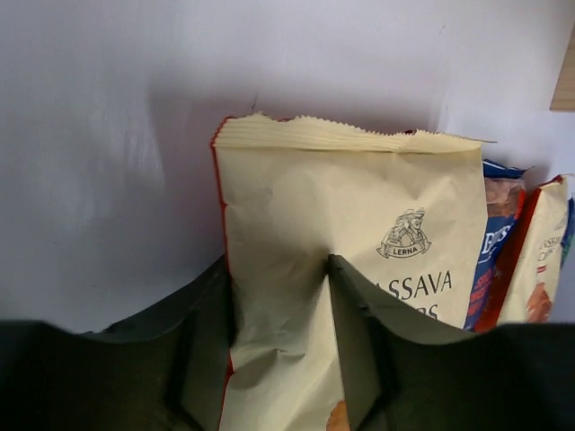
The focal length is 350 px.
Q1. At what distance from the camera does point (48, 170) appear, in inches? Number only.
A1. 4

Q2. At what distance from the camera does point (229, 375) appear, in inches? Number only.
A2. 5

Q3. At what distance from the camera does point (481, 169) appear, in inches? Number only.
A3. 8

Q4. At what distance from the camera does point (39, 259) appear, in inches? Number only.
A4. 4

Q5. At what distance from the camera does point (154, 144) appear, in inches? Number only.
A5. 5

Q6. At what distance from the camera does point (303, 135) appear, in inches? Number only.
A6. 5

